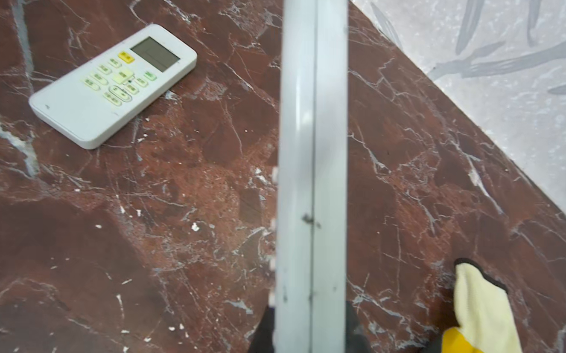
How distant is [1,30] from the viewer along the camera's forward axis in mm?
256

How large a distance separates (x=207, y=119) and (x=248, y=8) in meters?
0.182

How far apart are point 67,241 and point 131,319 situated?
6.6 centimetres

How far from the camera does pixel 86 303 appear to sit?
20.2cm

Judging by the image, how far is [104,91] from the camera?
244 mm

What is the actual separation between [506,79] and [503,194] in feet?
0.555

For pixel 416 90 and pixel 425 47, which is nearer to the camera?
pixel 416 90

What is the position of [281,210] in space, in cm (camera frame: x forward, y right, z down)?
(6.4, 0.0, 0.7)

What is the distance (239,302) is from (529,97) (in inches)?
19.08

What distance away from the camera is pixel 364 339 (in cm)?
7.6

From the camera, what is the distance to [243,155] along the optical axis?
0.280 meters

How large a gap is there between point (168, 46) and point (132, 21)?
2.32 inches

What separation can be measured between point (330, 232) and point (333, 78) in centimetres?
3.1

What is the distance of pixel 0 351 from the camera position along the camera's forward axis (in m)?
0.182

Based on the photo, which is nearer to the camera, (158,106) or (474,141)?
(158,106)

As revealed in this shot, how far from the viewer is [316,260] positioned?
62 mm

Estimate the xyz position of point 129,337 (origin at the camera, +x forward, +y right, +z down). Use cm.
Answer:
(20.2, -9.6, 9.5)

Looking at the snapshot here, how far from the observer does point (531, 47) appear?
1.211 feet

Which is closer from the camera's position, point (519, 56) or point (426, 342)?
point (426, 342)

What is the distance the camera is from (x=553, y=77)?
371 mm

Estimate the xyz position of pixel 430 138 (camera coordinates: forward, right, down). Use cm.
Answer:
(38.3, 20.5, -4.9)

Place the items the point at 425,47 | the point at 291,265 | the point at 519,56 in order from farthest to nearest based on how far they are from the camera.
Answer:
the point at 425,47 → the point at 519,56 → the point at 291,265

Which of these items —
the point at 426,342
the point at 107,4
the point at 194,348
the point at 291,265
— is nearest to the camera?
the point at 291,265
